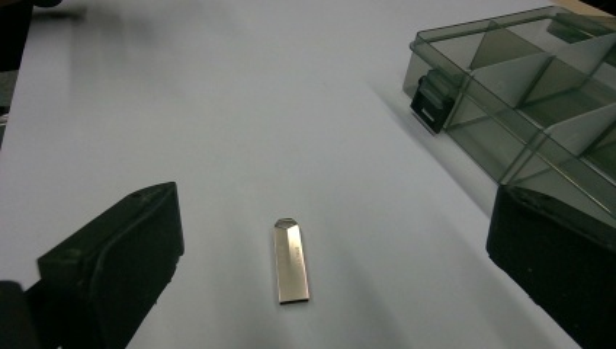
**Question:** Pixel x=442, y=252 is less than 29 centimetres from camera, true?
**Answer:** Yes.

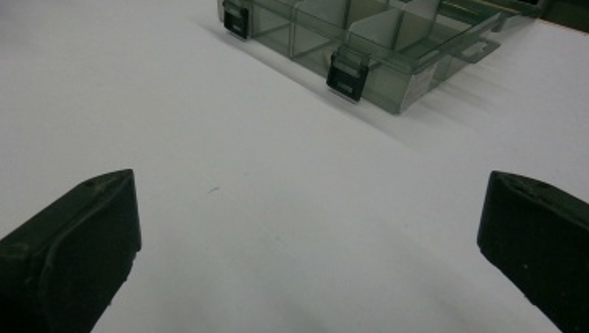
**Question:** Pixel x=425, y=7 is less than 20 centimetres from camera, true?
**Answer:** No.

